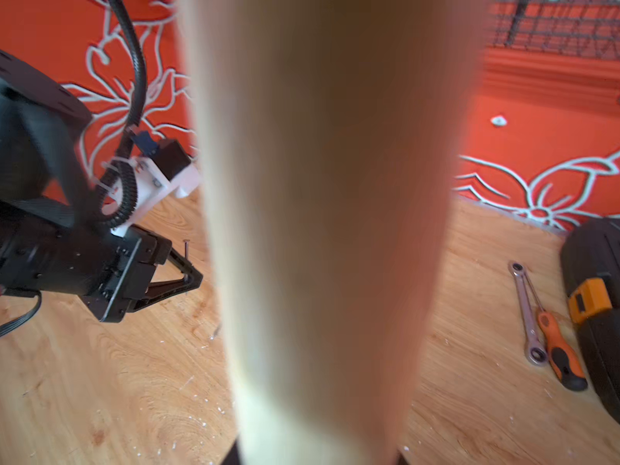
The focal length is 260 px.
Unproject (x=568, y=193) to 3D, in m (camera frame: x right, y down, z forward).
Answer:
(0.417, -0.058, 0.412)

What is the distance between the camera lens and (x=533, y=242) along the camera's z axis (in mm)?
420

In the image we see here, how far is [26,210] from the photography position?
0.585ft

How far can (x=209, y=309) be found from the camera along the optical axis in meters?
0.409

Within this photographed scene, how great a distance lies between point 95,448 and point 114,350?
109mm

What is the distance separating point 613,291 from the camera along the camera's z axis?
0.969ft

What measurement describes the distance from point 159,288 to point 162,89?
1.694ft

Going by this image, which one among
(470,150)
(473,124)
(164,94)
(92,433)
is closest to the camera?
(92,433)

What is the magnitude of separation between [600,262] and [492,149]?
0.212m

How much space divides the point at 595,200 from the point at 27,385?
86.9cm

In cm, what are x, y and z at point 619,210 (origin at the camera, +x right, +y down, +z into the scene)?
(46.7, -3.1, 38.5)

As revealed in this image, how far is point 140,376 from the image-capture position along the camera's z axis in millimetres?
361

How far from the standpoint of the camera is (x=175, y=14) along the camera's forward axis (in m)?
0.551

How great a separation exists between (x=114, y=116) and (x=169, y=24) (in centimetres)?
21.8

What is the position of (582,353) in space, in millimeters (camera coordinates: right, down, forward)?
(328, 135, 310)

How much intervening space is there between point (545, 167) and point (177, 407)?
0.626 metres

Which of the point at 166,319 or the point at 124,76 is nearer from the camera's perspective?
the point at 166,319

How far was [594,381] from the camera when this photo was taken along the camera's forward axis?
0.295 meters

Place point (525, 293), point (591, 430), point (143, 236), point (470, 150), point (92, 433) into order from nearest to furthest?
1. point (143, 236)
2. point (591, 430)
3. point (92, 433)
4. point (525, 293)
5. point (470, 150)

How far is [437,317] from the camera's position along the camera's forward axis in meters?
0.366

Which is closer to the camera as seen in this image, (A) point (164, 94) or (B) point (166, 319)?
(B) point (166, 319)

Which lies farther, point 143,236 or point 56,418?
point 56,418

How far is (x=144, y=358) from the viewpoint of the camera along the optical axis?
375 millimetres
